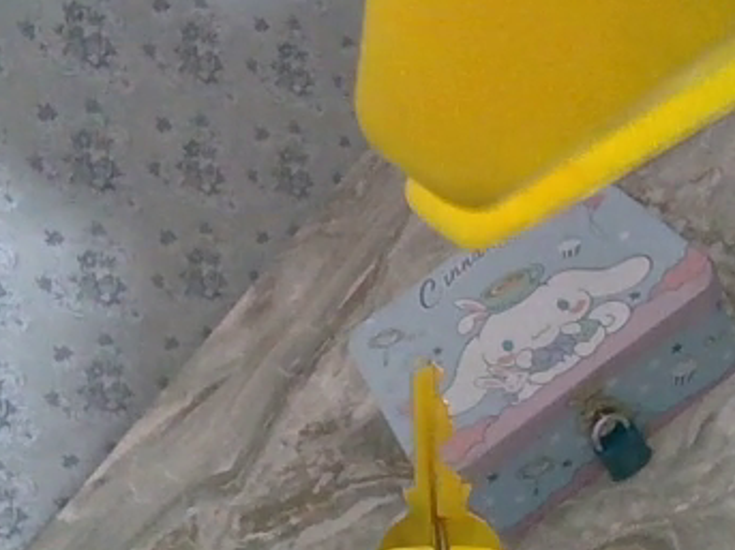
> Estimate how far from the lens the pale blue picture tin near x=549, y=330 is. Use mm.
The camera is 414 mm from the pale blue picture tin near x=549, y=330.
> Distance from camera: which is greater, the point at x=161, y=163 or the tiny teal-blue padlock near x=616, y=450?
That would be the point at x=161, y=163.
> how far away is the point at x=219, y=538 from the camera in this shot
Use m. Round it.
That's 0.54 m.
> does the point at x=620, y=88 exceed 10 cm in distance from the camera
No.
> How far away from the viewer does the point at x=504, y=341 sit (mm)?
The camera is 425 mm from the point at x=504, y=341.
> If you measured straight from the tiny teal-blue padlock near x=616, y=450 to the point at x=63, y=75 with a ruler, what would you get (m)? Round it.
Somewhere around 0.44 m.
